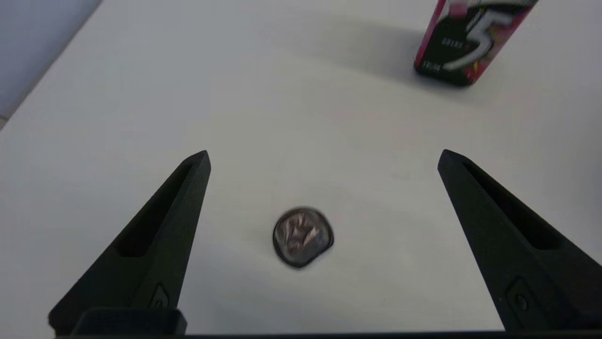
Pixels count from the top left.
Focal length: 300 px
ok so the coffee capsule located at x=303, y=237 and pixel x=378, y=28, which one is further away from the camera in this shot
Options: the coffee capsule located at x=303, y=237 | pixel x=378, y=28
pixel x=378, y=28
How far is the coffee capsule located at x=303, y=237 to pixel x=64, y=117?
Options: 14.3 cm | 20.1 cm
20.1 cm
Could you estimate how far the table located at x=301, y=117 is from the camera?
Options: 20.8 cm | 68.9 cm | 125.4 cm | 37.9 cm
20.8 cm
How much further away from here is pixel x=64, y=117 than pixel x=473, y=189?
Options: 12.3 cm | 1.7 cm | 6.3 cm | 3.3 cm
12.3 cm
is pixel x=113, y=170 nearer to camera compared to pixel x=405, y=303
Options: No | Yes
No
How long would a straight line from the table located at x=301, y=117 to pixel x=475, y=319 be?
Options: 7.2 cm | 10.6 cm | 15.7 cm | 4.9 cm
15.7 cm
In this picture, how far from the camera is pixel x=475, y=319?
Options: 16.1 cm | 9.9 cm | 26.2 cm
16.1 cm
Now find how far pixel x=352, y=262 is from pixel x=378, y=28.
Options: 8.1 cm | 17.5 cm | 3.7 cm | 1.7 cm
17.5 cm
